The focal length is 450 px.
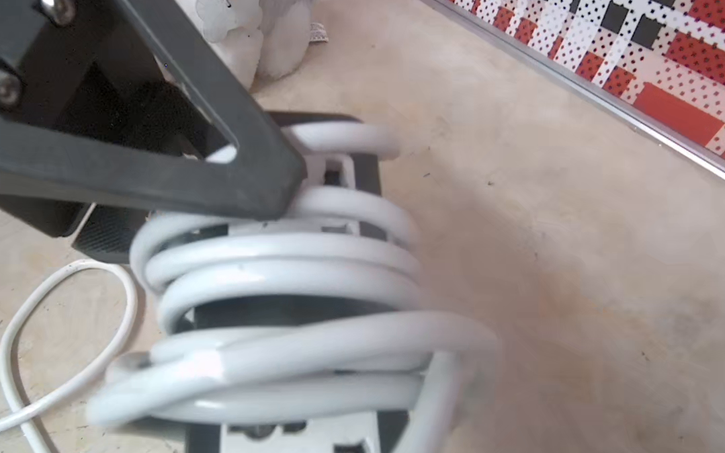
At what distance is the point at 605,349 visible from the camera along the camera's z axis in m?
0.295

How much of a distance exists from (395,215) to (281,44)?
0.370 metres

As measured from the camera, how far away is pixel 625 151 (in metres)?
0.404

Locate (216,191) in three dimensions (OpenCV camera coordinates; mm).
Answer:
(-33, -7, 99)

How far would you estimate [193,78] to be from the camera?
0.102 m

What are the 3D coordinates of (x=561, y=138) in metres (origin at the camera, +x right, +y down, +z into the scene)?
(0.158, -0.065, 0.413)

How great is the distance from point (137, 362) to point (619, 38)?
1.667 feet

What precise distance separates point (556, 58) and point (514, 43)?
46mm

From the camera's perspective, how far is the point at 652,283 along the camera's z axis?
327 millimetres

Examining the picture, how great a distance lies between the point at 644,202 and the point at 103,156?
14.92 inches

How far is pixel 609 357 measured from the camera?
292 millimetres

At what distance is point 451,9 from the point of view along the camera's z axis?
562mm

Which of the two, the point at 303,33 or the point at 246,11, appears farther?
the point at 303,33

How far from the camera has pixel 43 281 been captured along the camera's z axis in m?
0.295

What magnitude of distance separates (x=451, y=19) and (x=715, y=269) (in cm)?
33.3

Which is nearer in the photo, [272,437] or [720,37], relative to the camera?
[272,437]

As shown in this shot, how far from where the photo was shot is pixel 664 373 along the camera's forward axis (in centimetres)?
28.8

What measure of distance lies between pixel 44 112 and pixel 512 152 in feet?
1.186

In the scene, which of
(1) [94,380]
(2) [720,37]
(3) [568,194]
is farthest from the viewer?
(2) [720,37]

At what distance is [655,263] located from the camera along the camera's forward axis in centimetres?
33.7

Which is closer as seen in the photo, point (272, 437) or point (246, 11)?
point (272, 437)

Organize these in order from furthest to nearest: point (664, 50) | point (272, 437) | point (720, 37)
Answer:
point (664, 50) > point (720, 37) > point (272, 437)

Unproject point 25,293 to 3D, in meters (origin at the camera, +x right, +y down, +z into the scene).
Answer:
(-0.250, 0.045, 0.295)
